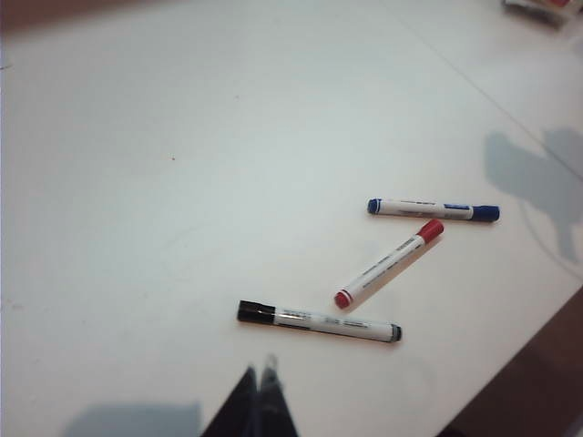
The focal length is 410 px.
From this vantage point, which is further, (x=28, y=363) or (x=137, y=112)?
(x=137, y=112)

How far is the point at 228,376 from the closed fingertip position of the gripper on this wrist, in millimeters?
258

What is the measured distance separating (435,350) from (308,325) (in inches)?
4.70

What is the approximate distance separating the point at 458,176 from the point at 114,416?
419 millimetres

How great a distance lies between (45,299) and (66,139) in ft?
0.560

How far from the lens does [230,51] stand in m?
0.531

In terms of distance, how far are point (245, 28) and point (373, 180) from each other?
0.282 m

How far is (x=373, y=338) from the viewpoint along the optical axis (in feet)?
1.187

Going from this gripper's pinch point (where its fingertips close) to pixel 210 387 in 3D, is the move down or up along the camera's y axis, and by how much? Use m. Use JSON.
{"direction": "down", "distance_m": 0.094}

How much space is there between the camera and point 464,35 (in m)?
0.638

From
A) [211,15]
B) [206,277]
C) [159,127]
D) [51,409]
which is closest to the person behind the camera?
[51,409]

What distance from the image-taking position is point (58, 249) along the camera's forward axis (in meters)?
0.363

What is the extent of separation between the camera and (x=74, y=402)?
30.7 cm

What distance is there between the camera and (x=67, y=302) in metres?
0.342

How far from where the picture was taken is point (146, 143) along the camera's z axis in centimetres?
43.6

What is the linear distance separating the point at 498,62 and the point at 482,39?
52 mm

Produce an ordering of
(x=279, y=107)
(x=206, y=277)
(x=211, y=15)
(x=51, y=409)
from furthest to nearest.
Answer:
(x=211, y=15) → (x=279, y=107) → (x=206, y=277) → (x=51, y=409)

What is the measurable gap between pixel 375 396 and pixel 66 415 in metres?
0.236

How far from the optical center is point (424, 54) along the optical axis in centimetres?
59.9

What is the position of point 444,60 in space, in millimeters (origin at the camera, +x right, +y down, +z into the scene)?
(209, -230, 599)

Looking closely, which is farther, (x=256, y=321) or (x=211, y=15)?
(x=211, y=15)

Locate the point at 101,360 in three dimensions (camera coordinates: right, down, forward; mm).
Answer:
(-154, 110, 324)

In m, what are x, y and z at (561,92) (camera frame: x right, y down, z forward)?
(0.383, -0.186, 0.607)

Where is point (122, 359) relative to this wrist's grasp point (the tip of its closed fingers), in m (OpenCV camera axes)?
(-0.130, 0.072, 0.232)

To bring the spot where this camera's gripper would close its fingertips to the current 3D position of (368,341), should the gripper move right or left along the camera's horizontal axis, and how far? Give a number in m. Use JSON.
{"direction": "right", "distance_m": 0.070}

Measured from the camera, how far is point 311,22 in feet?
1.939

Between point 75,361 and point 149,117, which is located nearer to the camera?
point 75,361
